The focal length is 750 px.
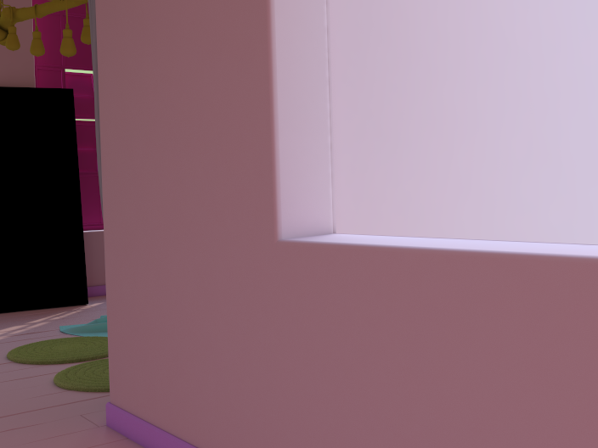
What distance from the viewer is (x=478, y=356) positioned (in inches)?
69.8

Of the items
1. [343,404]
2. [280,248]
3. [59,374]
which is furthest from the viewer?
[59,374]

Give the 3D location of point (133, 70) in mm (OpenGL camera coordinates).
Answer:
(-701, 651, -3200)

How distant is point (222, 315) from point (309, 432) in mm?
580

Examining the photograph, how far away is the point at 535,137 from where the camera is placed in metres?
3.34

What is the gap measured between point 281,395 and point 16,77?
628cm

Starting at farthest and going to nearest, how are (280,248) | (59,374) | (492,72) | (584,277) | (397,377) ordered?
(59,374)
(492,72)
(280,248)
(397,377)
(584,277)

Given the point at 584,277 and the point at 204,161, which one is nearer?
the point at 584,277

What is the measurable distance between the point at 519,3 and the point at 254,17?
140 centimetres

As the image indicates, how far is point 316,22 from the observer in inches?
98.1

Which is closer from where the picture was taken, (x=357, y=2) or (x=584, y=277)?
(x=584, y=277)

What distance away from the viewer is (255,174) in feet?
8.18

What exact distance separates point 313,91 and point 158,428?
159 cm

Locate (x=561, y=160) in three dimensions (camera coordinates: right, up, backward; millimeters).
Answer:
(1219, 293, -3462)

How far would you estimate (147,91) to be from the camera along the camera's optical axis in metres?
3.11

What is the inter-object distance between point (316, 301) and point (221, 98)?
84 cm

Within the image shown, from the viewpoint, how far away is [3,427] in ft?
11.9

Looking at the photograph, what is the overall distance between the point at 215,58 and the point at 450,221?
44.5 inches

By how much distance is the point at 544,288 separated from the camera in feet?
5.30

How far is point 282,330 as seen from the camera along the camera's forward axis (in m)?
2.41

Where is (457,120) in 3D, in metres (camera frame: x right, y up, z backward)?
(0.64, 0.42, -3.03)

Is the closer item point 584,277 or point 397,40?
point 584,277

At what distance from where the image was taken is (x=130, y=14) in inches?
126
